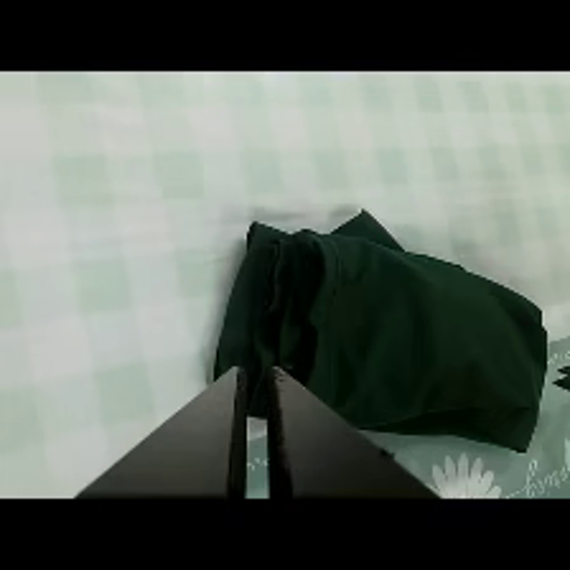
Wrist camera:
Q: Is the spot at pixel (x=507, y=418) further back in the scene than the spot at pixel (x=123, y=388)?
A: Yes
Q: What is the depth value of the spot at pixel (x=365, y=120)?
A: 0.603 meters
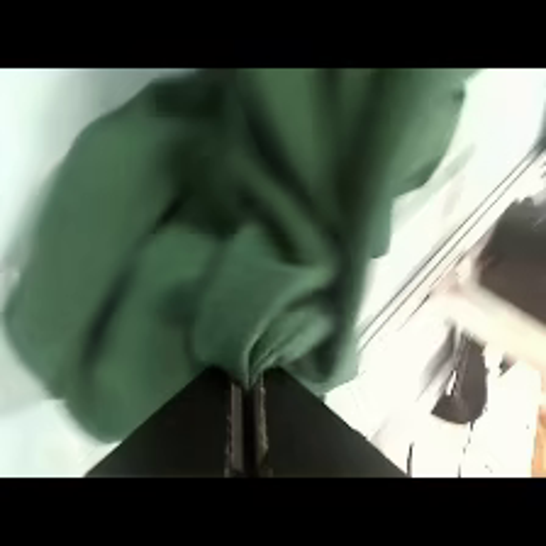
Q: Is the spot at pixel (x=18, y=123) further back in the scene than the spot at pixel (x=30, y=400)?
A: No
Q: What is the depth value of the spot at pixel (x=47, y=130)?
A: 0.191 meters
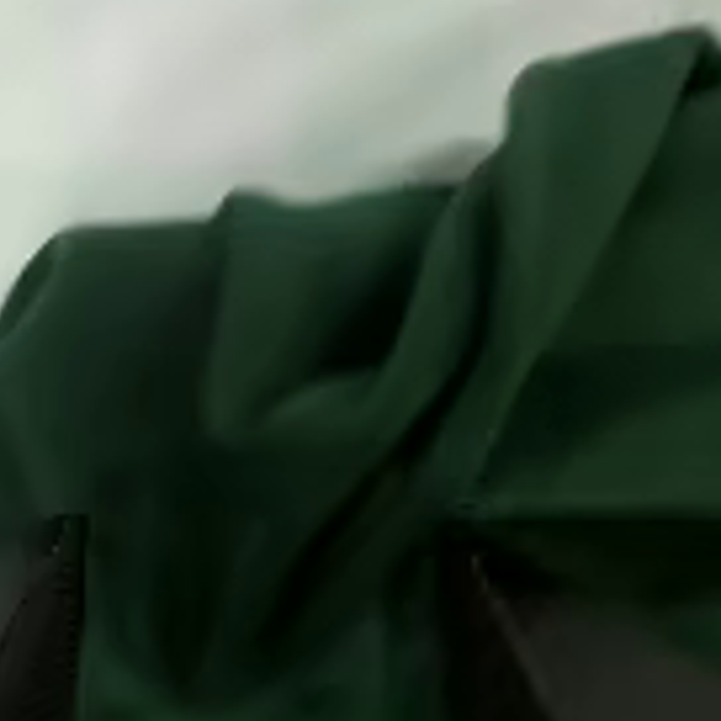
Q: What is the depth value of the spot at pixel (x=214, y=45)?
A: 0.240 meters
